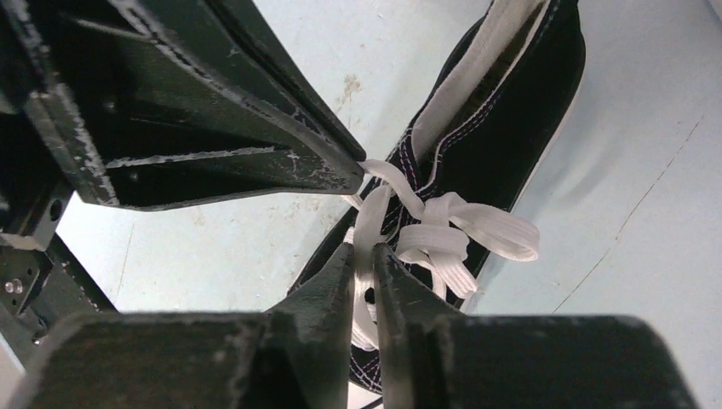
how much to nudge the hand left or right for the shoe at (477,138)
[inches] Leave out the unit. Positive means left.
-1.9

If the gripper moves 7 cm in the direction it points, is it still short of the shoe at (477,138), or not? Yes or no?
no

